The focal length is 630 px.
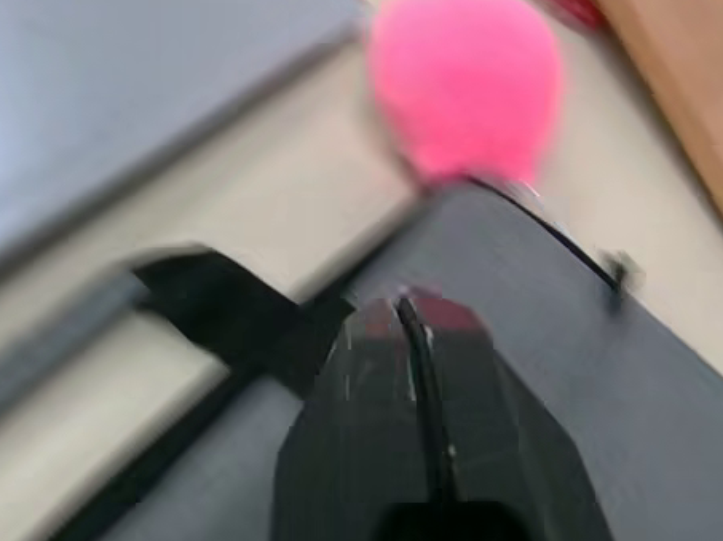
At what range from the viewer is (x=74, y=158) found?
0.208m

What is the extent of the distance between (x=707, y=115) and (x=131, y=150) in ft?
1.046

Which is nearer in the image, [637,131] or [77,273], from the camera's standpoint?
[77,273]

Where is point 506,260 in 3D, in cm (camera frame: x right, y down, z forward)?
(5.5, -0.4, 24.3)

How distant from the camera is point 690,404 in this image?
0.810ft

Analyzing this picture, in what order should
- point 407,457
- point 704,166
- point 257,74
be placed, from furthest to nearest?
point 704,166
point 257,74
point 407,457

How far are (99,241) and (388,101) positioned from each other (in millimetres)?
126

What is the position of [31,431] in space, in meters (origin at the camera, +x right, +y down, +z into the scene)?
(-0.094, 0.046, 0.175)

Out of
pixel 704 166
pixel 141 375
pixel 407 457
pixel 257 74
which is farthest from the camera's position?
pixel 704 166

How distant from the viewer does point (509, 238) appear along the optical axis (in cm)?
24.9

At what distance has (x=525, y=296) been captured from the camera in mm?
238

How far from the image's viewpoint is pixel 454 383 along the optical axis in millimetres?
68

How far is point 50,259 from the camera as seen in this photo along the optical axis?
20.0cm

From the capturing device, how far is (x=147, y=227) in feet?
0.730

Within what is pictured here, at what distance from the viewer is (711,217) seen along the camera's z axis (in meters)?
0.377

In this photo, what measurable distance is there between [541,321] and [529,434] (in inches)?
6.92

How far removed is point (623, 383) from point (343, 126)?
0.512ft

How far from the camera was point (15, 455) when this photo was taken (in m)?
0.171

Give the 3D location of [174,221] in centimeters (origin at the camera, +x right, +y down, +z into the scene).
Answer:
(-6.9, -1.8, 22.8)

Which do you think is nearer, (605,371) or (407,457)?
(407,457)

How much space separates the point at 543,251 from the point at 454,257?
4.3 centimetres

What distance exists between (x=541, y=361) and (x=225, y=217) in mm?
128

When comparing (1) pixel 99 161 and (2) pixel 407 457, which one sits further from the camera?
(1) pixel 99 161
